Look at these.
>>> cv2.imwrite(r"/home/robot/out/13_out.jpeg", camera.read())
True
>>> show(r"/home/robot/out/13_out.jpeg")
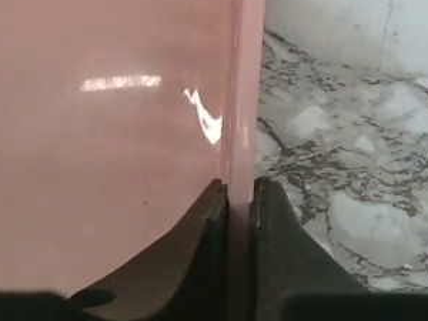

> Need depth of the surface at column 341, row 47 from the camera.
Approximately 211 millimeters
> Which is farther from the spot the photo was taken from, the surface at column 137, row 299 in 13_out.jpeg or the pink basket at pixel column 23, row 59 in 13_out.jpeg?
The pink basket at pixel column 23, row 59 in 13_out.jpeg
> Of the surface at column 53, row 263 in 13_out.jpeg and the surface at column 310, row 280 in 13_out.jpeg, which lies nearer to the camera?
The surface at column 310, row 280 in 13_out.jpeg
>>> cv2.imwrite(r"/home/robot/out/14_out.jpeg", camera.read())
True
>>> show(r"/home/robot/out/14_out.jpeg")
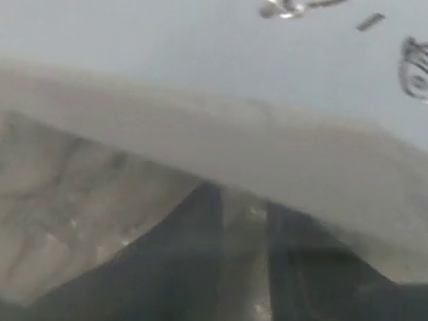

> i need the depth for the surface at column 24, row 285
Approximately 137 millimeters
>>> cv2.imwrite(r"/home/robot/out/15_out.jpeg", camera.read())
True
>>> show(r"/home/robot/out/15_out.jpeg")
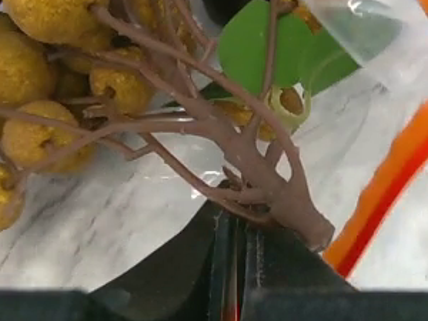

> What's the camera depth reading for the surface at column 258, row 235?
Approximately 103 millimeters
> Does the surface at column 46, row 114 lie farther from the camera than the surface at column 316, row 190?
No
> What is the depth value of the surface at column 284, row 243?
Approximately 99 millimeters
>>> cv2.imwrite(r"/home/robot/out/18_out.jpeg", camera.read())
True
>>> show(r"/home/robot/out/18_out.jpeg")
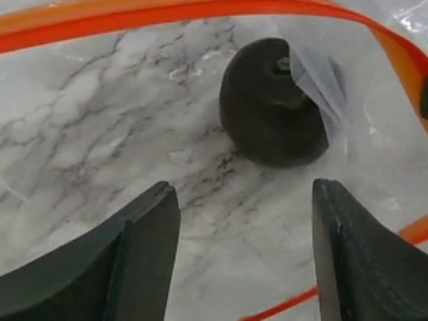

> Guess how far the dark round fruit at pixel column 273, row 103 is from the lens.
Approximately 260 millimeters
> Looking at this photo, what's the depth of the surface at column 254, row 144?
Approximately 273 millimeters
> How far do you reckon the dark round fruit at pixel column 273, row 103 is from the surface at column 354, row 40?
Approximately 110 millimeters
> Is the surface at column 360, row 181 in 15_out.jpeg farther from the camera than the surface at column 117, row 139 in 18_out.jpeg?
No
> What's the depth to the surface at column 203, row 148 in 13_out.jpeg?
Approximately 217 millimeters
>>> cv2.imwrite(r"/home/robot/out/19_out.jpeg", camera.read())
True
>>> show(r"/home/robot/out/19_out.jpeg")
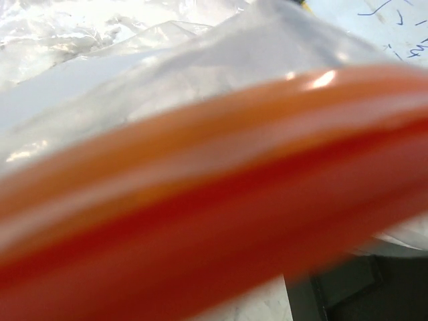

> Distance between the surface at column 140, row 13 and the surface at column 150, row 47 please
Approximately 40 millimeters
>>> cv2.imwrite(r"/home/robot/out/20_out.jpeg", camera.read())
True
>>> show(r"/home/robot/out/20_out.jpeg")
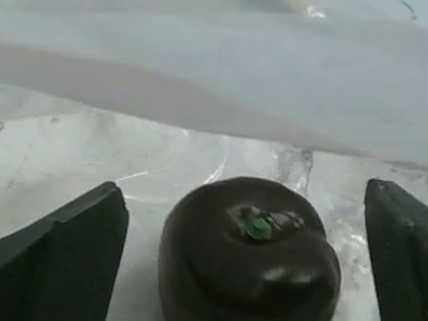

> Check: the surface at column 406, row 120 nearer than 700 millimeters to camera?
Yes
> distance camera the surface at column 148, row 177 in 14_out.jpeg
Approximately 155 millimeters
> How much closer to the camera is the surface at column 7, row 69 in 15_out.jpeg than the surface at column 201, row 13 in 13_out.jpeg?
49 millimeters
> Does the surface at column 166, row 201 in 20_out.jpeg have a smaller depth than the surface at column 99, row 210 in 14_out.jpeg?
No
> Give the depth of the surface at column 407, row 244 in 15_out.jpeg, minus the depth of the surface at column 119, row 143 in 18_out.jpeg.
-59 millimeters
